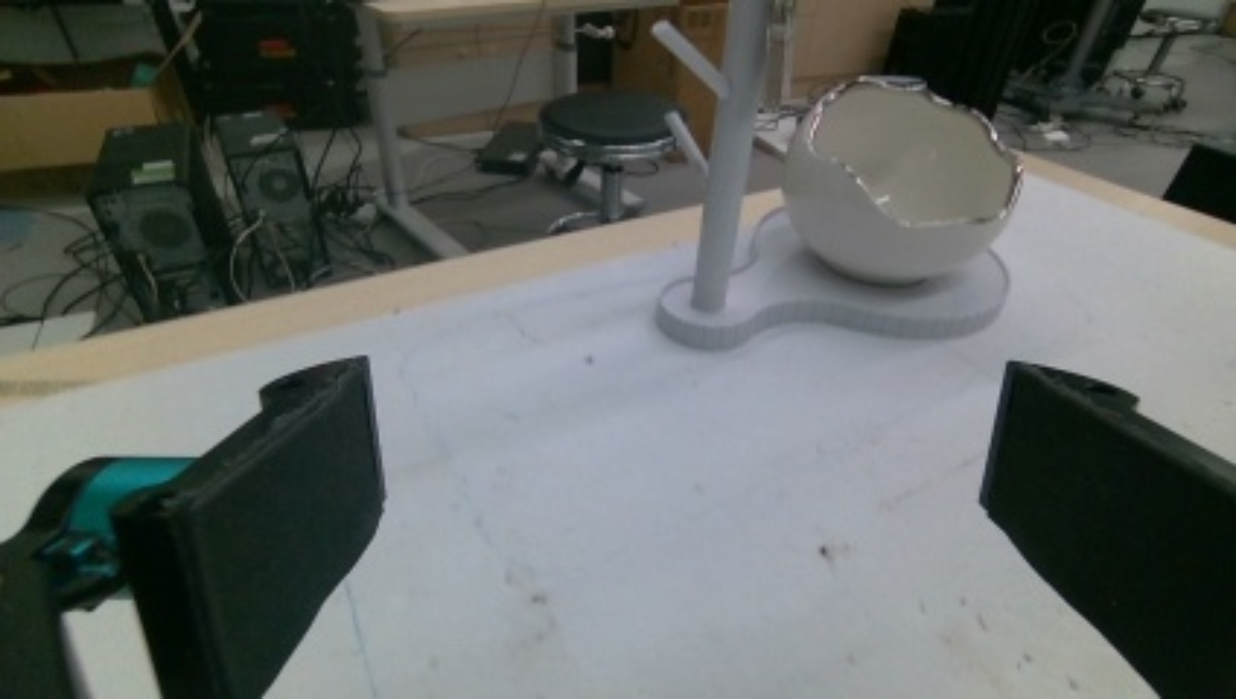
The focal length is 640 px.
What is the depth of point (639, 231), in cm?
50.9
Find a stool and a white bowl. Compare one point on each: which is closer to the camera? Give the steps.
Stool: pixel (601, 126), depth ~ 125.2 cm
White bowl: pixel (902, 173), depth ~ 42.4 cm
Comparison: 42.4 < 125.2
Answer: white bowl
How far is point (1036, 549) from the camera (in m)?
0.084
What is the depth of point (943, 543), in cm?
25.9
